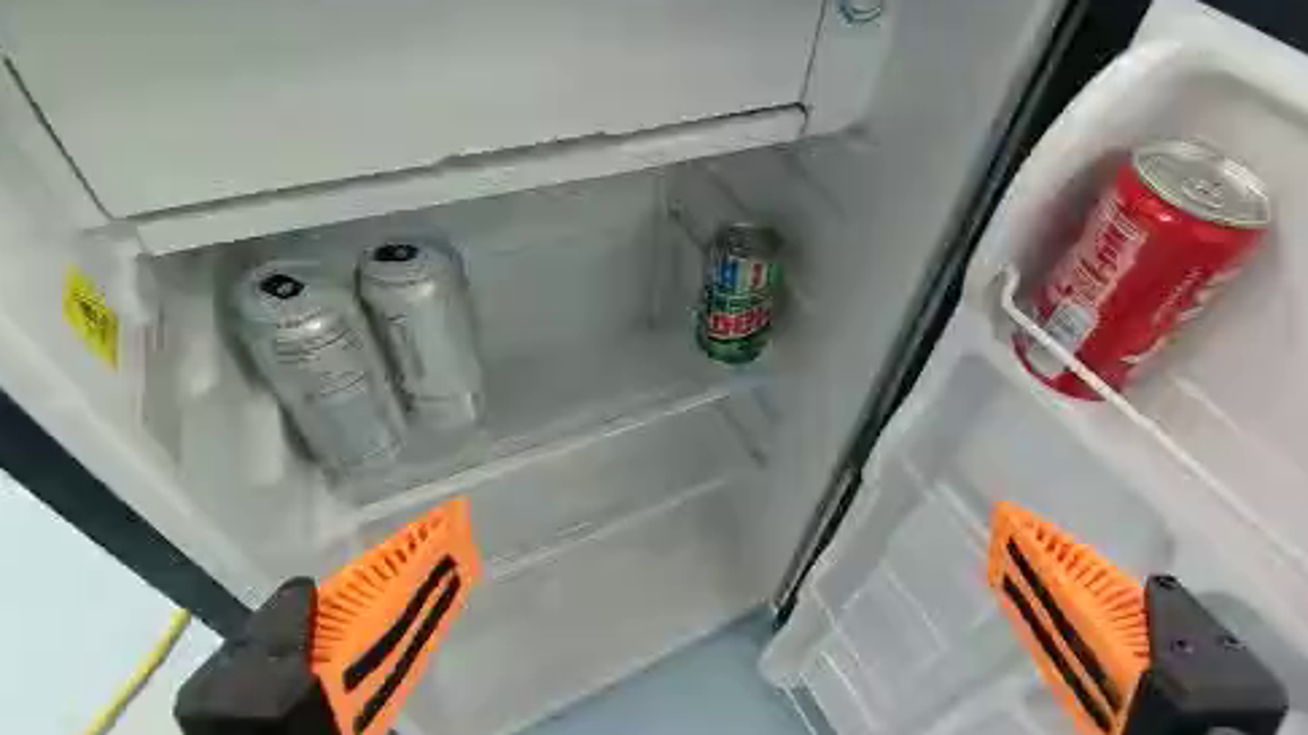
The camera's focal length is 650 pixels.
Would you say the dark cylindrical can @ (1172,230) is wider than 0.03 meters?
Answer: Yes
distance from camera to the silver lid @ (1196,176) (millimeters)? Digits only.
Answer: 243
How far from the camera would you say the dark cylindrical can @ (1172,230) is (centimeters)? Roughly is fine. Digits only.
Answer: 23
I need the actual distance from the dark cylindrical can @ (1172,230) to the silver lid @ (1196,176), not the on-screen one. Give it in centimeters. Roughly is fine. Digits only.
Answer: 3
